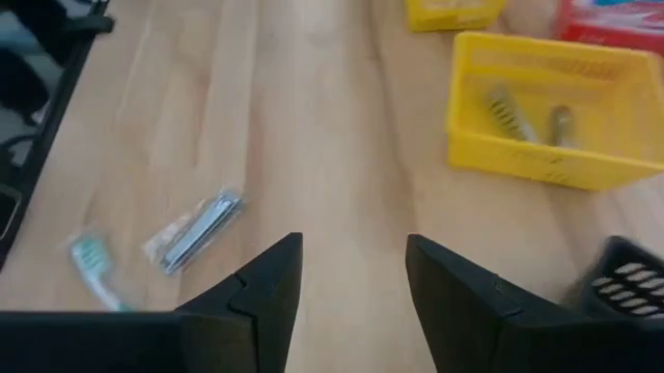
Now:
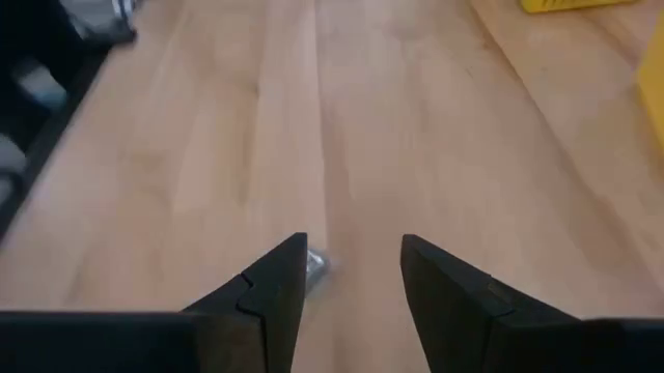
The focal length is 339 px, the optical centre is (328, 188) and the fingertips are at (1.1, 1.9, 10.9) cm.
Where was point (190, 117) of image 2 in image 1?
[159, 100]
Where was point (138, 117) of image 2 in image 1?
[121, 96]
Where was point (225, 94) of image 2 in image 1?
[185, 84]
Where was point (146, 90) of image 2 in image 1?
[126, 74]
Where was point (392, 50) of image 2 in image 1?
[309, 54]
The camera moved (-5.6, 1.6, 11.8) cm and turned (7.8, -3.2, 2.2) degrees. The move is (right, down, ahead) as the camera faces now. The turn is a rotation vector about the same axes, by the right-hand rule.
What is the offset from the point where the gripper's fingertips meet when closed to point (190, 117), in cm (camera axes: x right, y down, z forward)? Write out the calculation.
Same point in image 1: (159, 100)
Lens distortion: small
With the camera's turn undone = (159, 100) rotated by (-7.8, 3.2, -2.2) degrees = (183, 155)
Disparity in y = 155 - 117 = 38 px
Pixels from centre = 155 - 188 = -33 px
Depth = (focal length * move down - pixels from centre * move ahead) / disparity = (339 * 1.6 - (-33) * 11.8) / 38 = (542.4 - (-389.4)) / 38 = 931.8 / 38 = 24.5 cm
Right of the camera = (x - centre x) * depth / focal length = (190 - 328) * 24.5 / 339 = -10.0 cm
Down from the camera = (y - centre y) * depth / focal length = (117 - 188) * 24.5 / 339 = -5.1 cm
Offset = (right, down, depth) - fingertips = (-10.0, -5.1, 24.5) - (1.1, 1.9, 10.9) = (-11.1, -7.0, 13.6) cm
Between the fingers? no
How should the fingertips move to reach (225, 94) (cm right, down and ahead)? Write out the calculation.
Same point in image 1: (185, 84)
Lens distortion: small
With the camera's turn undone = (185, 84) rotated by (-7.8, 3.2, -2.2) degrees = (208, 139)
Disparity in y = 139 - 94 = 45 px
Pixels from centre = 139 - 188 = -49 px
Depth = (focal length * move down - pixels from centre * move ahead) / disparity = (339 * 1.6 - (-49) * 11.8) / 45 = (542.4 - (-578.2)) / 45 = 1120.6 / 45 = 24.9 cm
Right of the camera = (x - centre x) * depth / focal length = (225 - 328) * 24.9 / 339 = -7.6 cm
Down from the camera = (y - centre y) * depth / focal length = (94 - 188) * 24.9 / 339 = -6.9 cm
Offset = (right, down, depth) - fingertips = (-7.6, -6.9, 24.9) - (1.1, 1.9, 10.9) = (-8.7, -8.8, 14.0) cm
Between the fingers? no
